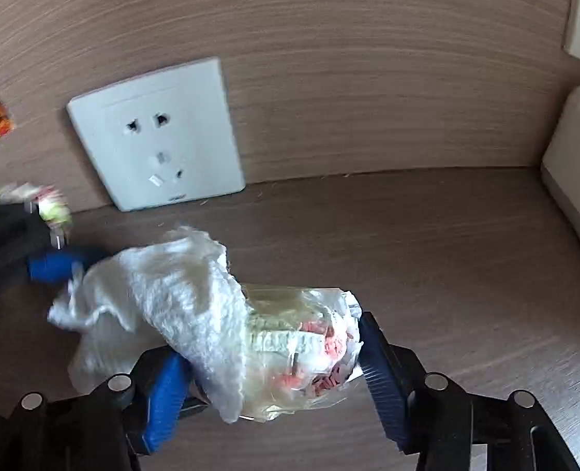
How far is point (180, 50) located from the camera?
128mm

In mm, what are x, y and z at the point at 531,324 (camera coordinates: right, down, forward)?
(121, 43, 119)

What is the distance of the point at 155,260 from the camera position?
10.3cm

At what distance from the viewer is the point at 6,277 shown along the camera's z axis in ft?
0.297

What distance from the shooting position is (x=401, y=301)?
0.137 meters

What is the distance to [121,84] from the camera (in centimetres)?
13.0

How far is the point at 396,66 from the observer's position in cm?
14.1

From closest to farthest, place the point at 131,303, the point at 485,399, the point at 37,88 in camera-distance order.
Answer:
1. the point at 485,399
2. the point at 131,303
3. the point at 37,88

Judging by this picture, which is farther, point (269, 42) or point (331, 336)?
point (269, 42)

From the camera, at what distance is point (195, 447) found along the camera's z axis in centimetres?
10.0

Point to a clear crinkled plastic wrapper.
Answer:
(305, 344)

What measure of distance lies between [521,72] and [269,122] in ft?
0.526

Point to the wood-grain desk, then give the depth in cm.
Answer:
(460, 266), 14.6 cm

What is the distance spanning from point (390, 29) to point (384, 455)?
0.608ft

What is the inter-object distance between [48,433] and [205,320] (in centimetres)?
5.7

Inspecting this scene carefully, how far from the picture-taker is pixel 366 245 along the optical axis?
15.9 centimetres

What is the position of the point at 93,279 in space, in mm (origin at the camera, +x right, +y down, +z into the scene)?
(-76, 17, 105)

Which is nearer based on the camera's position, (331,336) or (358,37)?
(331,336)

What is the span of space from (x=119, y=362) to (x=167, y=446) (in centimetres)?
4.1
